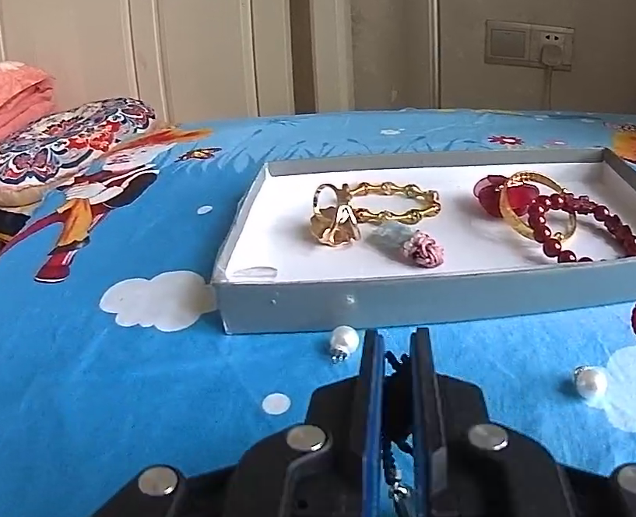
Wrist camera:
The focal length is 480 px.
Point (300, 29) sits 87.3cm from the camera.
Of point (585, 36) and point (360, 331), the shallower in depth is point (360, 331).
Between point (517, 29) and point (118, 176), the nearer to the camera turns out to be point (118, 176).
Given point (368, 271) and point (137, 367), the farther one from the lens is point (368, 271).
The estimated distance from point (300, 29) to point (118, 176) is 57.6cm.
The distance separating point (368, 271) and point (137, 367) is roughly 14.3cm.
